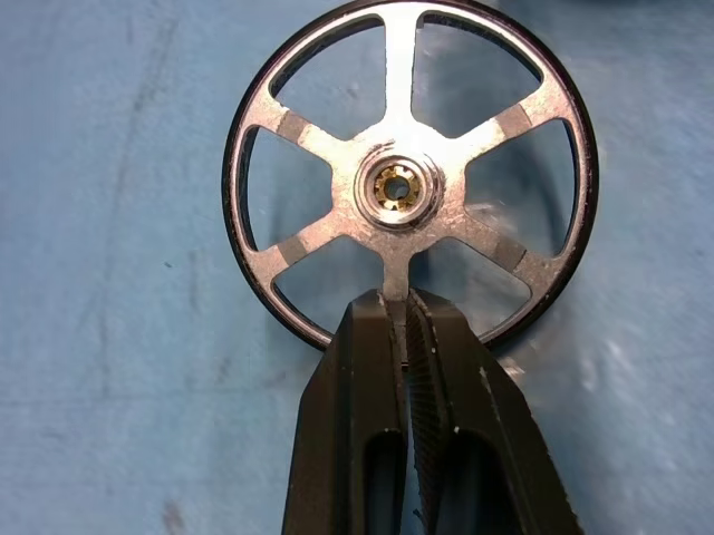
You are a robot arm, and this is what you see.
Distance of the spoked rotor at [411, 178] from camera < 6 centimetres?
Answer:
No
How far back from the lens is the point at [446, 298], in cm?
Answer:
12
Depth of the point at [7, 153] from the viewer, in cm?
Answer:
18
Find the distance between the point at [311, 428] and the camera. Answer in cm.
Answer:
6
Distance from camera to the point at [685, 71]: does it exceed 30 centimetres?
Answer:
No
